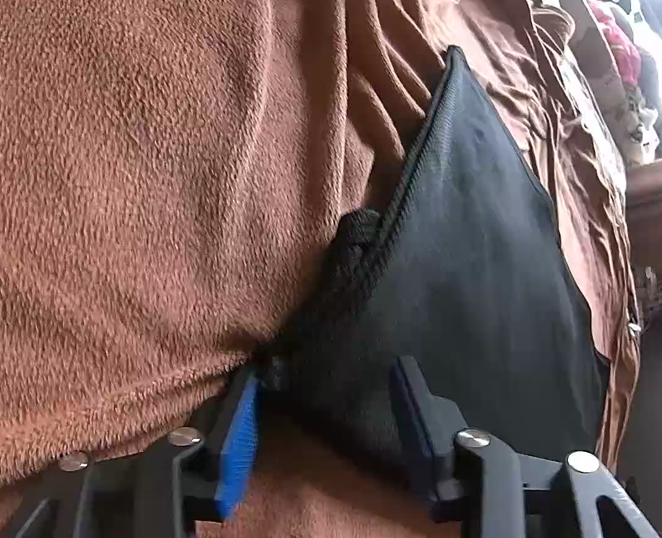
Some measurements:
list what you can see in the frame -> A brown fuzzy blanket, a piece of black fabric, dark gripper jaws with a blue pad, and some pink and pale items in the top right corner.
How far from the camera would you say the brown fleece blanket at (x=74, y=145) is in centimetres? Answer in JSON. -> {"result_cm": 7.8}
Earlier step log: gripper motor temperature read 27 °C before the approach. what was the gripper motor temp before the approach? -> 27 °C
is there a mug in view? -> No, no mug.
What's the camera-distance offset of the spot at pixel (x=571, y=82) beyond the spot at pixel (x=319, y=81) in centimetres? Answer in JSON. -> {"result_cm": 61.7}
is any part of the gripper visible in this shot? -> Yes, its dark jaws show along the bottom edge.
